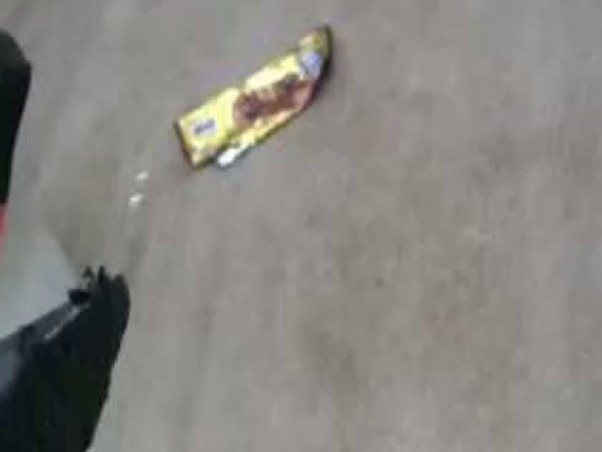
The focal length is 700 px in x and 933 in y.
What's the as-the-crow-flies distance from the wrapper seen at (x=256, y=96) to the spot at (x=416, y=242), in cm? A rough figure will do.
Roughly 27 cm in a straight line.
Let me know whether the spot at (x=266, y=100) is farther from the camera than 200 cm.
No
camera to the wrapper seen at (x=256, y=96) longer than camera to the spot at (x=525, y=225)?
Yes
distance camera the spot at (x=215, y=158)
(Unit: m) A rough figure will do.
Estimated at 0.82 m.
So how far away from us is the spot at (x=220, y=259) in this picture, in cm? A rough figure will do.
Maybe 73 cm.
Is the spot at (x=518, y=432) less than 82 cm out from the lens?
Yes
